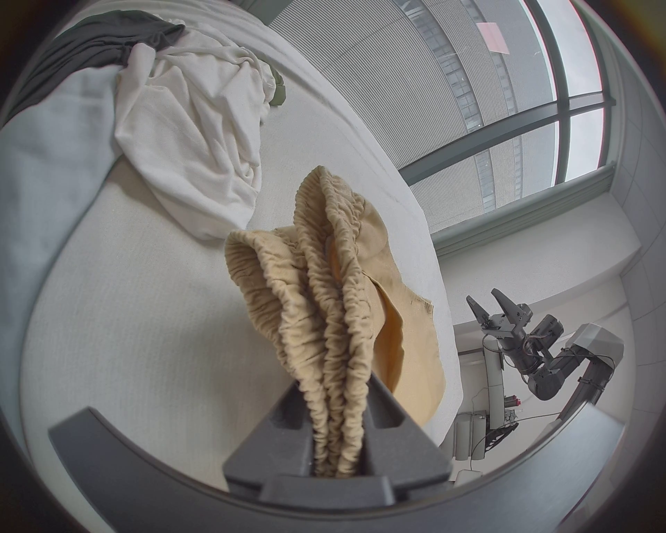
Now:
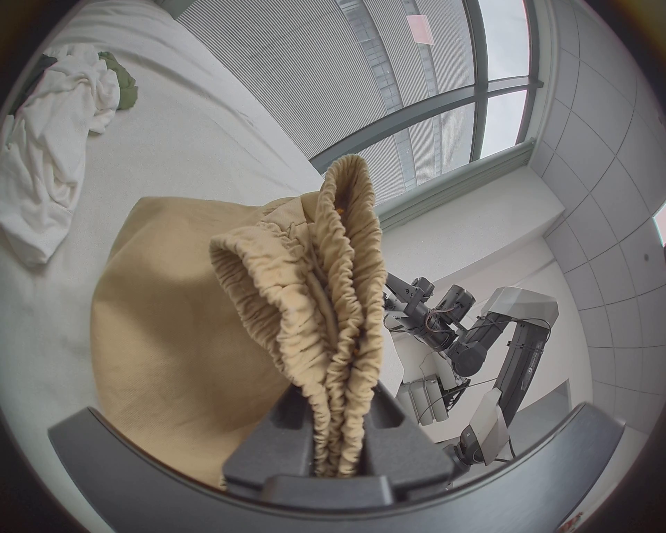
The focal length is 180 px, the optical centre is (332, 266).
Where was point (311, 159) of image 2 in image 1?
[397, 173]
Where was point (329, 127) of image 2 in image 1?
[415, 143]
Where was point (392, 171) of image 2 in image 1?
[475, 190]
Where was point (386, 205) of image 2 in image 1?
[467, 224]
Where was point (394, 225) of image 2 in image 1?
[473, 245]
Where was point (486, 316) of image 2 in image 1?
[570, 348]
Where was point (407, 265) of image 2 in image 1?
[480, 290]
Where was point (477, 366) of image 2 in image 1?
[554, 392]
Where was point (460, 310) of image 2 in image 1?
[551, 338]
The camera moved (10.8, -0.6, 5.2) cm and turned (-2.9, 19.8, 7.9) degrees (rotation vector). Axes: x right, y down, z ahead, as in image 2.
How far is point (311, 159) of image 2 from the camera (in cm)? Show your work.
Same point in image 1: (397, 173)
Lens distortion: too large to triangulate
Estimated depth ≈ 128.6 cm
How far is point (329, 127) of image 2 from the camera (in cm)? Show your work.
Same point in image 1: (415, 143)
Lens distortion: too large to triangulate
Estimated depth ≈ 109.9 cm
